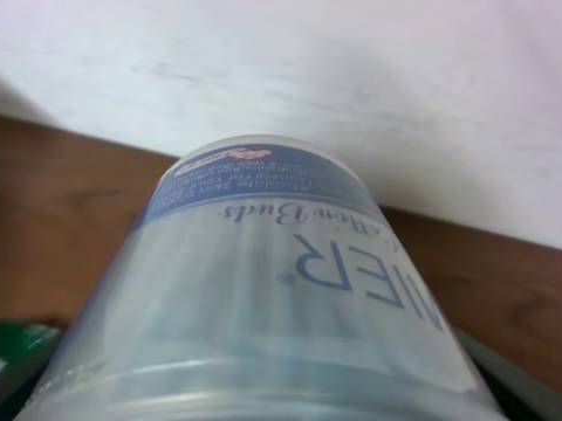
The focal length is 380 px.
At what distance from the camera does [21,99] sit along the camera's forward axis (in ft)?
1.664

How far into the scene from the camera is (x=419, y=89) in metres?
0.328

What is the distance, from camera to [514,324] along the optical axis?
411 mm

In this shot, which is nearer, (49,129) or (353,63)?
(353,63)

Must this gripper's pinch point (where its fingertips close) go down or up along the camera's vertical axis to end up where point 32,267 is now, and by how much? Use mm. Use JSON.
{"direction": "down", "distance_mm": 33}

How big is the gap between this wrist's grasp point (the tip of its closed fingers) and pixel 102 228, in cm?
42.0

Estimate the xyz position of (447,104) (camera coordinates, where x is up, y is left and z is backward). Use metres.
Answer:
(0.090, -0.141, -0.332)

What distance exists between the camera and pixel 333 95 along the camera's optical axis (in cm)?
35.7

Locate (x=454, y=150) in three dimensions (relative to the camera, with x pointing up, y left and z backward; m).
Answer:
(0.057, -0.164, -0.372)

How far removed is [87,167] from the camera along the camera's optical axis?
503mm

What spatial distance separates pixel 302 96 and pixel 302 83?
1.5cm

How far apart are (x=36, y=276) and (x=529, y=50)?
51.8 centimetres

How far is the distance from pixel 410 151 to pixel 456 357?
345 mm

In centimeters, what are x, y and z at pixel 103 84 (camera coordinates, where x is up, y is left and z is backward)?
(14.9, 21.0, -43.1)

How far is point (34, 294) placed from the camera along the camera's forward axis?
412 millimetres

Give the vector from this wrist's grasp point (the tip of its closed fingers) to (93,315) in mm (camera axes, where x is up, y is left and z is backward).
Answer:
(15, 27, 28)

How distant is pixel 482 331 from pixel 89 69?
513mm

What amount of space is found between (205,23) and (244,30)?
0.036 meters

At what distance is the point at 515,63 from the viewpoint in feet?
0.943

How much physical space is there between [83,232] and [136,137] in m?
0.145

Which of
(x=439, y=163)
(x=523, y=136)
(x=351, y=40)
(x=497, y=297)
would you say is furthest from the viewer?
(x=497, y=297)

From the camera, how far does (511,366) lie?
0.221ft

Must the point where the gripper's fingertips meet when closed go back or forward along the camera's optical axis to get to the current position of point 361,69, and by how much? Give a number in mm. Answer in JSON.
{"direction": "forward", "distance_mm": 231}

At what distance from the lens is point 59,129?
0.538 meters

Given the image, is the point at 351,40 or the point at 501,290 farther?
the point at 501,290

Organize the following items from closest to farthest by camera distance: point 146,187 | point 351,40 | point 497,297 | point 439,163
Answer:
point 351,40, point 439,163, point 497,297, point 146,187
